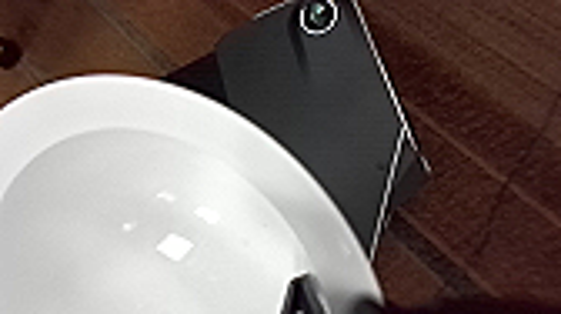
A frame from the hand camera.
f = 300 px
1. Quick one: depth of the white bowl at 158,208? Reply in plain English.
Approximately 162 millimetres.
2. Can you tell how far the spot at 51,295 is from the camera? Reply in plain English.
Looks like 149 millimetres.
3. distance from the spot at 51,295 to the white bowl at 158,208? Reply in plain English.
64 millimetres or so.
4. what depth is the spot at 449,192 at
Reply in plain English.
The spot at 449,192 sits about 606 millimetres away.
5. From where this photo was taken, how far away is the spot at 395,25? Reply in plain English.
About 647 millimetres from the camera.
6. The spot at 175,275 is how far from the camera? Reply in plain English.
Roughly 162 millimetres from the viewpoint.
